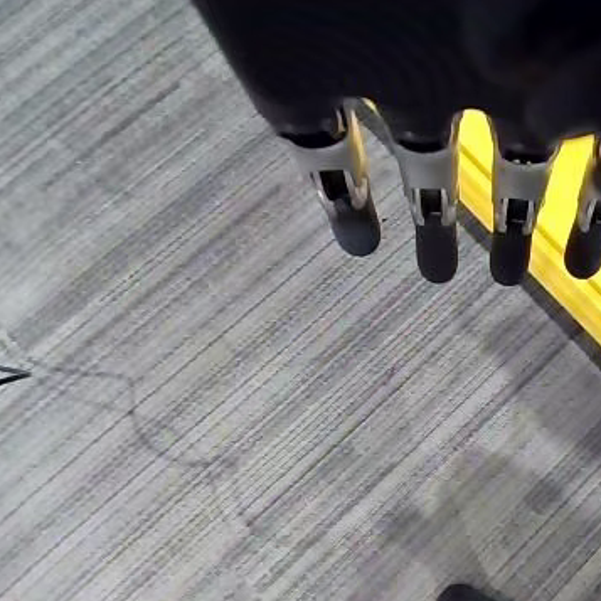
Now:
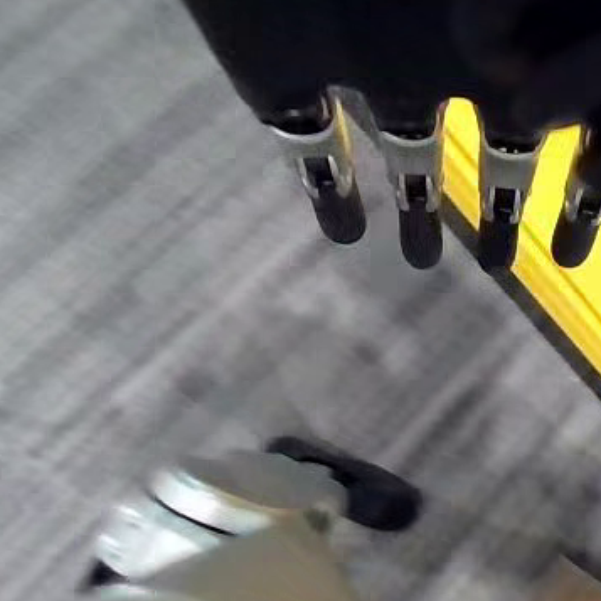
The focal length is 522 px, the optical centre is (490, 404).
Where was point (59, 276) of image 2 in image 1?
[297, 435]
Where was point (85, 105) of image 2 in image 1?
[329, 300]
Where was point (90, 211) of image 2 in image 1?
[325, 382]
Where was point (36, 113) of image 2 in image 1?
[294, 308]
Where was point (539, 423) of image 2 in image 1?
out of view
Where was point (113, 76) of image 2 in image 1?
[351, 276]
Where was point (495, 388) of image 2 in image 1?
out of view
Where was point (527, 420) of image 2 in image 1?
out of view
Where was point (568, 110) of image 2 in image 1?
on the gripper
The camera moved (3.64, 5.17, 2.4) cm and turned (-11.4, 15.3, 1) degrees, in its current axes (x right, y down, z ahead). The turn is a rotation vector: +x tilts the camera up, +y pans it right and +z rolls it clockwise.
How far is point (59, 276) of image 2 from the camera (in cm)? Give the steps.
Same point in image 1: (297, 435)
Lens distortion: small
Without the rotation = (297, 435) rotated by (11.4, -15.3, -1) degrees = (113, 332)
Shift in y = 332 - 276 = 56 px
Pixels from centre = 332 - 404 = -72 px
Depth = (focal length * move down - pixels from centre * move ahead) / shift = (522 * 5.17 - (-72) * 2.4) / 56 = (2698.74 - (-172.8)) / 56 = 2871.54 / 56 = 51.3 cm
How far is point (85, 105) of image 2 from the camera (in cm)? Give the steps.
Same point in image 1: (329, 300)
Lens distortion: small
Without the rotation = (329, 300) rotated by (11.4, -15.3, -1) degrees = (136, 167)
Shift in y = 167 - 105 = 62 px
Pixels from centre = 167 - 404 = -237 px
Depth = (focal length * move down - pixels from centre * move ahead) / shift = (522 * 5.17 - (-237) * 2.4) / 62 = (2698.74 - (-568.8)) / 62 = 3267.54 / 62 = 52.7 cm
